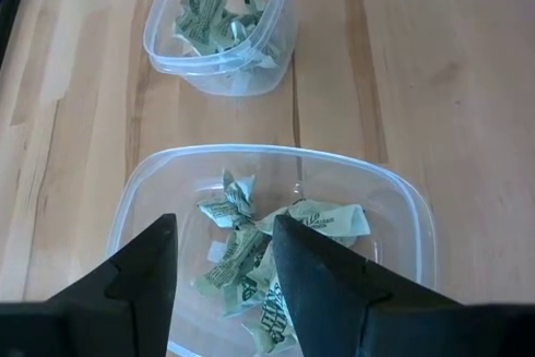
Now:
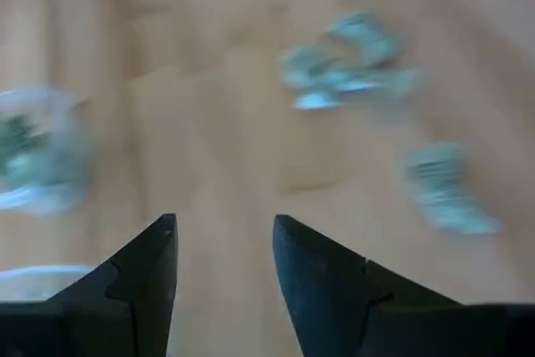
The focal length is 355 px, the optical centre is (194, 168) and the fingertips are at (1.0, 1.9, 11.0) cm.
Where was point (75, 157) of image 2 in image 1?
[286, 29]
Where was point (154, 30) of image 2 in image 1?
out of view
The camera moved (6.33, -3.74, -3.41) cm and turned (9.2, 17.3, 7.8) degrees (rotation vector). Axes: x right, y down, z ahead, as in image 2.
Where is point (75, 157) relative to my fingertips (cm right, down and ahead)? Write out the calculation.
Same point in image 1: (286, 29)
Lens distortion: small
Without the rotation = (286, 29) rotated by (-9.2, -17.3, -7.8) degrees = (161, 91)
Shift in x = 161 − 75 = 86 px
Pixels from centre = 161 − 194 = -33 px
Depth = (focal length × move right − pixels from centre × move ahead) ÷ shift = (355 × 6.33 − (-33) × (-3.41)) ÷ 86 = (2247.15 − 112.53) ÷ 86 = 2134.62 ÷ 86 = 24.8 cm
Right of the camera = (x − centre x) × depth ÷ focal length = (75 − 194) × 24.8 ÷ 355 = -8.3 cm
Down from the camera = (y − centre y) × depth ÷ focal length = (157 − 168) × 24.8 ÷ 355 = -0.8 cm
From the fingertips = (right, down, depth) − fingertips = (-8.3, -0.8, 24.8) − (1.0, 1.9, 11.0) = (-9.3, -2.7, 13.8) cm
If I closed now, would that point be between the fingertips? no
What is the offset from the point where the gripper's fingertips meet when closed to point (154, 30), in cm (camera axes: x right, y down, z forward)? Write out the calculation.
Same point in image 1: out of view, so can't triangulate
Depth ≈ 32.0 cm
Right of the camera = (x − centre x) × depth ÷ focal length = (154 − 194) × 32.0 ÷ 355 = -3.6 cm
Down from the camera = (y − centre y) × depth ÷ focal length = (30 − 168) × 32.0 ÷ 355 = -12.4 cm
From the fingertips = (right, down, depth) − fingertips = (-3.6, -12.4, 32.0) − (1.0, 1.9, 11.0) = (-4.6, -14.3, 21.0) cm
If I closed now, would that point be between the fingertips? no
